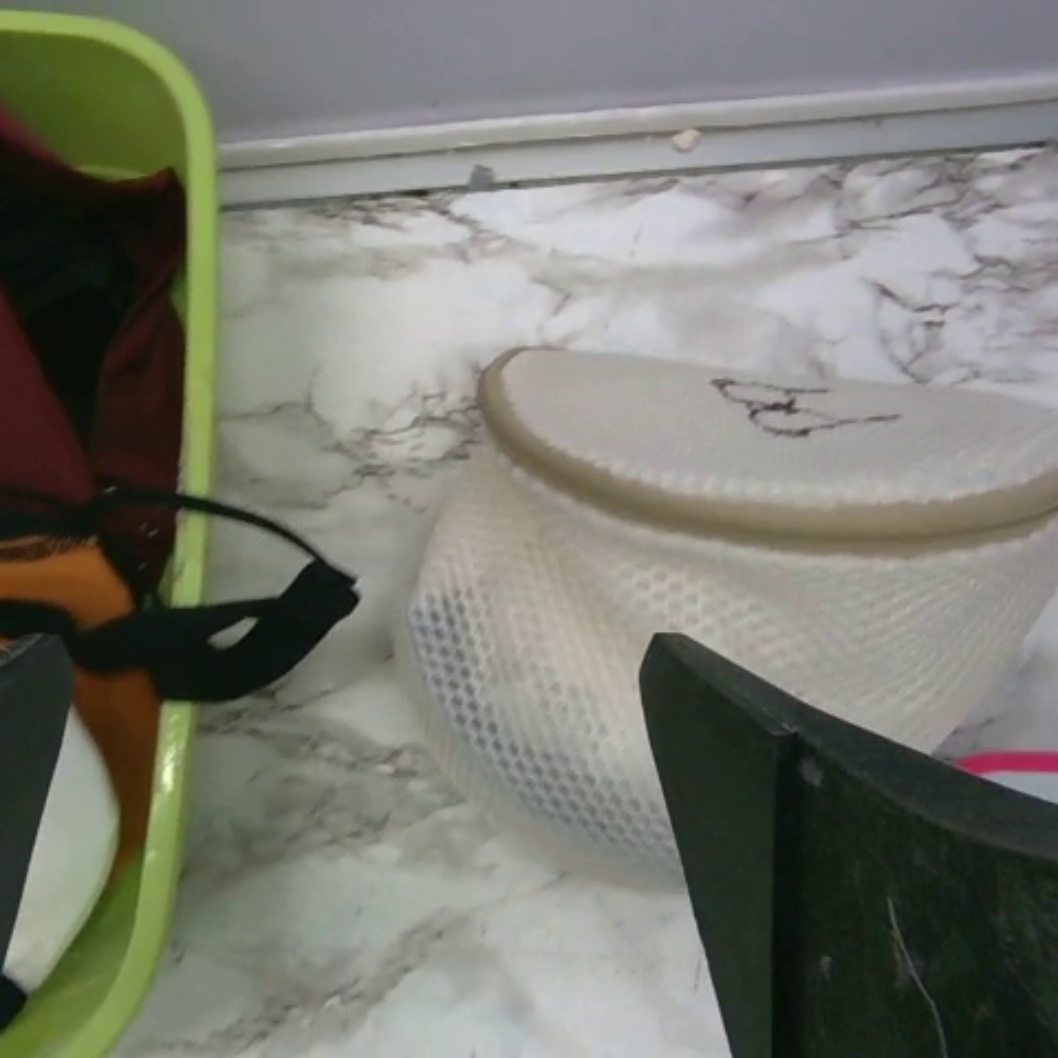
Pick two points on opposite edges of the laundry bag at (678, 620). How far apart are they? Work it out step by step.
Real span ≈ 16.0 cm
Edge pixels: (411, 595), (1015, 653)
Span in the image = √((1015 - 411)² + (653 - 595)²) = 607 px
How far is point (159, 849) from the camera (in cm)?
25.9
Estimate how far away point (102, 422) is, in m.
0.342
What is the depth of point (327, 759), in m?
0.340
